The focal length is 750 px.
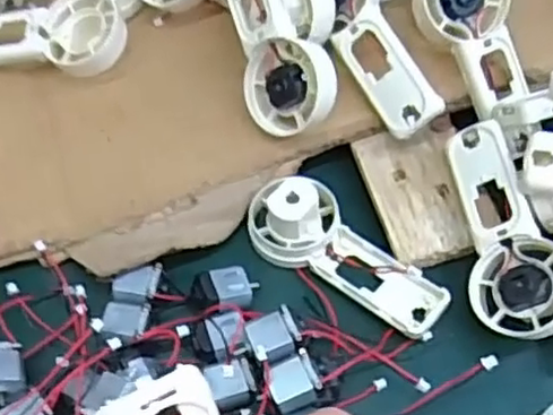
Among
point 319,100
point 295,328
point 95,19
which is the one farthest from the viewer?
point 95,19

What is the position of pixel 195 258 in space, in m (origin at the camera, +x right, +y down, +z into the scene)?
(-0.037, 0.023, 0.338)

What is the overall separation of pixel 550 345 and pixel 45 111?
0.830 feet

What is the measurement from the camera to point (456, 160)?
0.338 meters

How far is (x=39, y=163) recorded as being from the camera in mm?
353

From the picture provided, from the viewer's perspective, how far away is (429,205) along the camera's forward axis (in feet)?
1.112

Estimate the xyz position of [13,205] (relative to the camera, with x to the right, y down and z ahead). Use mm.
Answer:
(-121, -1, 338)

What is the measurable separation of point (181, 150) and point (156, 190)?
0.023m

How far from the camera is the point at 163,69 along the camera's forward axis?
37.5 cm

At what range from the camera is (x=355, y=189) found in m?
0.351

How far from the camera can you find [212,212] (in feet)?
1.117

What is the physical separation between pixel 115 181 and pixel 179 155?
0.105ft

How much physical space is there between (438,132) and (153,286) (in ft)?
0.484

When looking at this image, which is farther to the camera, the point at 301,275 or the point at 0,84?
the point at 0,84

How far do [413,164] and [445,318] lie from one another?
72 mm

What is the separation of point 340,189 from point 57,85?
0.494 ft

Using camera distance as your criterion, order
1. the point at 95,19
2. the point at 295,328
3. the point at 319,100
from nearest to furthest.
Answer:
the point at 295,328
the point at 319,100
the point at 95,19

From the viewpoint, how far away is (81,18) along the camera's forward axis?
0.365 meters

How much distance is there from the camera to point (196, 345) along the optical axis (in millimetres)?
307

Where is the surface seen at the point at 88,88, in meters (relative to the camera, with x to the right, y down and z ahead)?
(-0.093, -0.058, 0.375)

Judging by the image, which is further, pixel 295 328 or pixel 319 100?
pixel 319 100

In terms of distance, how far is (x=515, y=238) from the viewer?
314 mm

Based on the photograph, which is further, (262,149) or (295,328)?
(262,149)
